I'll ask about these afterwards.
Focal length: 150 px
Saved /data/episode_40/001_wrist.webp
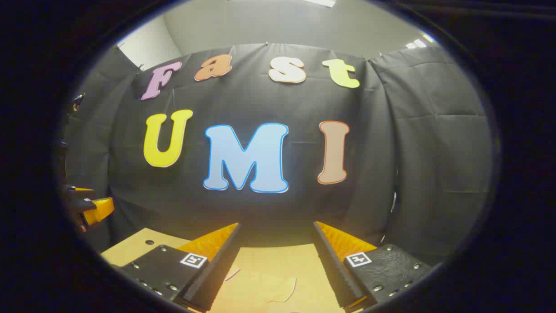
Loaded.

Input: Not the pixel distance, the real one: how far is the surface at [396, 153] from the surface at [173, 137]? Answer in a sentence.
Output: I'd say 125.0 cm.
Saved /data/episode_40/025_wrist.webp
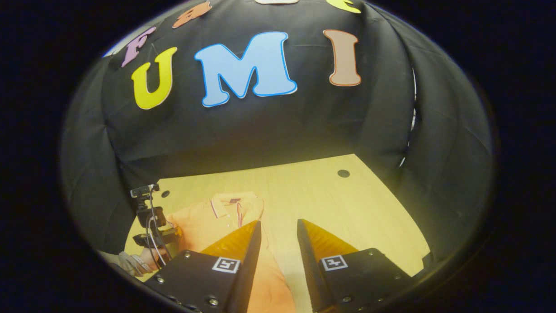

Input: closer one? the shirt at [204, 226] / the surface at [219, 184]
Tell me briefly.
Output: Closer: the shirt at [204, 226]
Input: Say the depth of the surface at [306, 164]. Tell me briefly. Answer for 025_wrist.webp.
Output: 70.0 cm, roughly.
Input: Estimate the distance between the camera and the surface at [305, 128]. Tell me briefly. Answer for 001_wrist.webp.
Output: Estimated at 71.1 cm.
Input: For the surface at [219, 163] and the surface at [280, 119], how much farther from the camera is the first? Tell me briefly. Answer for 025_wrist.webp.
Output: Something like 9.8 cm.
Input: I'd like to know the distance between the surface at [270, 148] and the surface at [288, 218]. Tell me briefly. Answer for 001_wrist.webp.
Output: Just about 39.8 cm.
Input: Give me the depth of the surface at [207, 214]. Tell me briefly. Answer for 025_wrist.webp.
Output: About 46.0 cm.
